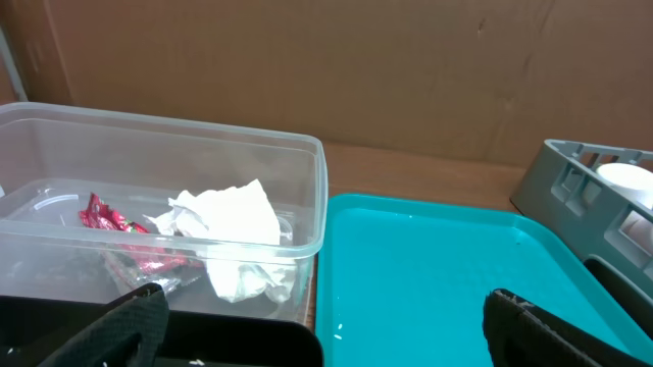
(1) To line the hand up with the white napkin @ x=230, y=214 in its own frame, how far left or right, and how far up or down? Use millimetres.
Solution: 91 millimetres left and 89 millimetres down
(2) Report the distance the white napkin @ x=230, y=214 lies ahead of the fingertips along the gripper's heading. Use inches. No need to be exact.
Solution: ~8 inches
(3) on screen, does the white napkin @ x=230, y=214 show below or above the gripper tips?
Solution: above
